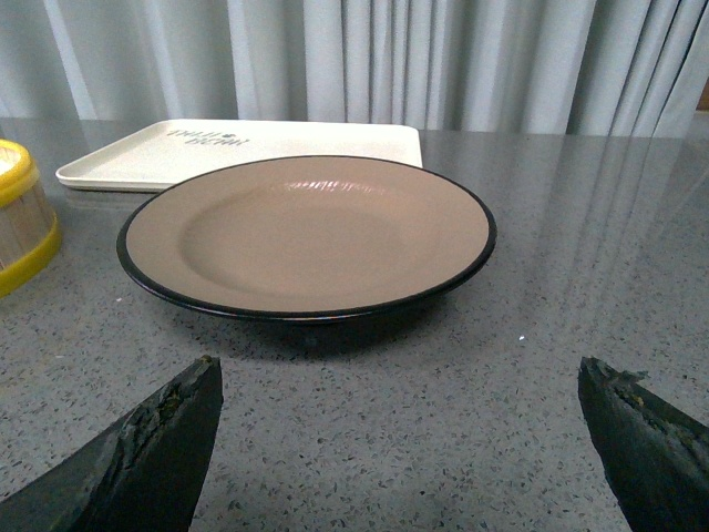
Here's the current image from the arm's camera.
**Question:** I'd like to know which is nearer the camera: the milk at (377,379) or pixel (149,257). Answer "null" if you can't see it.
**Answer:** null

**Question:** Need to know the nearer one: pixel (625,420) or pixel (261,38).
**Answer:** pixel (625,420)

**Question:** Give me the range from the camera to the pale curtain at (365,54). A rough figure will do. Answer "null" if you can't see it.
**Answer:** about 64 centimetres

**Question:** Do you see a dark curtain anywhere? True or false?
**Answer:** false

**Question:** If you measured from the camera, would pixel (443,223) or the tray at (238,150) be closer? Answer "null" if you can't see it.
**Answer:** pixel (443,223)

